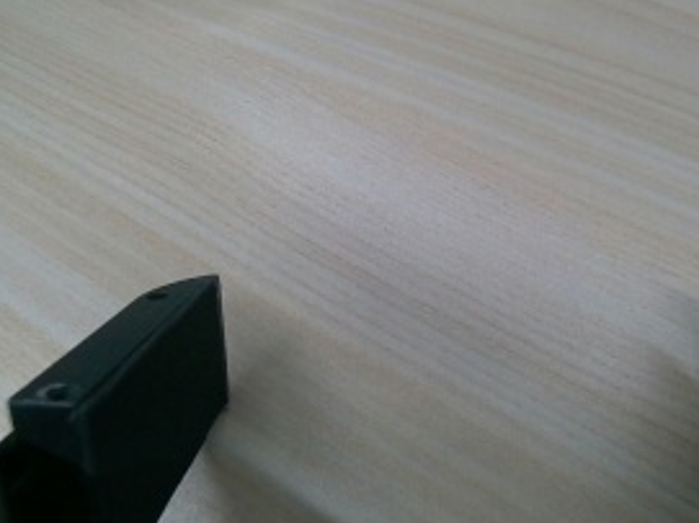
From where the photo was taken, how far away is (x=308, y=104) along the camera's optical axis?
0.135m

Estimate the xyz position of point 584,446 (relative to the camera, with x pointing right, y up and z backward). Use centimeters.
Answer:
(4.0, -3.2, -9.3)

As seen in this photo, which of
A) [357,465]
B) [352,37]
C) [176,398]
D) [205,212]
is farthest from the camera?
[352,37]

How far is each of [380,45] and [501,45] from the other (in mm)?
31

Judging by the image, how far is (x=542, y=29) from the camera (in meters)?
0.141

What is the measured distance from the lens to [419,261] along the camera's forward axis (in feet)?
0.369

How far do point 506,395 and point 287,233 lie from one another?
54 mm

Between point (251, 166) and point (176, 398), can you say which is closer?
point (176, 398)

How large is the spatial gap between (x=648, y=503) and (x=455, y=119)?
88 millimetres

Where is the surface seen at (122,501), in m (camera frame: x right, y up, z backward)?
(-0.024, -0.026, -0.063)

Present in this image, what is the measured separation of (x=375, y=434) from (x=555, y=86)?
0.302 ft

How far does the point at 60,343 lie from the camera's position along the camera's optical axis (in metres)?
0.112

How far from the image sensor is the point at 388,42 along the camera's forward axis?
0.468 feet

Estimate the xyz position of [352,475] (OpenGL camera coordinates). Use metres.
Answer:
(0.001, -0.036, -0.095)

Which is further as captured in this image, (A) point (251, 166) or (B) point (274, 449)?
(A) point (251, 166)

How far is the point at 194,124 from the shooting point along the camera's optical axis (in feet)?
0.441

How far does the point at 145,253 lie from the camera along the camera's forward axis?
0.119 meters

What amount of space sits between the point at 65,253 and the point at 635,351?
114 mm

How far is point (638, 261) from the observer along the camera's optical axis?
0.353 feet

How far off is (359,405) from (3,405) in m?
0.064

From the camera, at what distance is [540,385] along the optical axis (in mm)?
98

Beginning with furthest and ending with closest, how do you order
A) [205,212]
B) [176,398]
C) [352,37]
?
[352,37]
[205,212]
[176,398]
